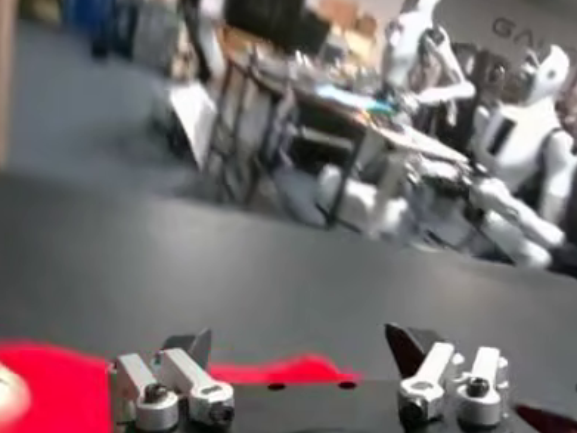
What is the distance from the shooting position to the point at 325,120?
13.564 feet

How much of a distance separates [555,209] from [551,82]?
49.1cm

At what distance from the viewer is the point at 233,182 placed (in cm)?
279.0

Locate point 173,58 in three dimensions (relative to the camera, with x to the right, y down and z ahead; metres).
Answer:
(-1.407, -1.920, 5.898)

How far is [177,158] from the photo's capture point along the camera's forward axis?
10.727ft

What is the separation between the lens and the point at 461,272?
701 mm

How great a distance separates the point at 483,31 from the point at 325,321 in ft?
24.84

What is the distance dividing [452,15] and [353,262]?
7467 mm

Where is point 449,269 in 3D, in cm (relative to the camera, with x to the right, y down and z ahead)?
(22.9, 7.6, 69.3)

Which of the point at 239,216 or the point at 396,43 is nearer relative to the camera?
the point at 239,216

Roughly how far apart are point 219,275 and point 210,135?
119.55 inches

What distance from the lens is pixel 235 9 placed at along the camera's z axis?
6.952 feet

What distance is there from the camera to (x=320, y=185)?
10.593 feet

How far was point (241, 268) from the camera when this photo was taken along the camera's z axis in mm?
507

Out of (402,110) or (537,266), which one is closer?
(537,266)

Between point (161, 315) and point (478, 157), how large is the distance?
189.8 cm

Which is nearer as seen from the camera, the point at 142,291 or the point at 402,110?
the point at 142,291

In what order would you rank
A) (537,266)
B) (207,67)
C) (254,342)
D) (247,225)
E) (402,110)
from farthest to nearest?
(207,67), (402,110), (537,266), (247,225), (254,342)

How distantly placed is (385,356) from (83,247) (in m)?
0.30

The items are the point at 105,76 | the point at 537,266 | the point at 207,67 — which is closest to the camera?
the point at 537,266

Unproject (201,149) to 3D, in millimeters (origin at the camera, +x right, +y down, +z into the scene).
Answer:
(-589, -446, 3266)

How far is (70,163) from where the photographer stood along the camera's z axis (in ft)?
8.79

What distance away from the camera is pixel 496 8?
6.83m
